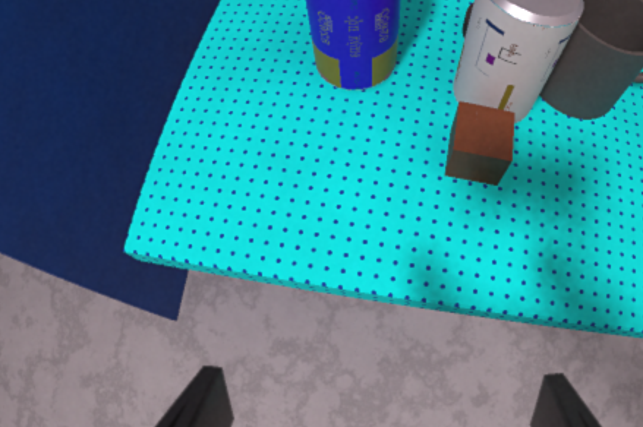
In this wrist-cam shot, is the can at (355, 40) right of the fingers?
Nope.
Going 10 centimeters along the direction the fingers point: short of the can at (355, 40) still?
Yep.
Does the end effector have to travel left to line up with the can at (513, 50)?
Nope.
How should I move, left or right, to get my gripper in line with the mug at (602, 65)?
Right.
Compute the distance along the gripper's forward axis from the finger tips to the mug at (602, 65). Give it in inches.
9.6 inches.
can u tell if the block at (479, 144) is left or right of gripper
Right.
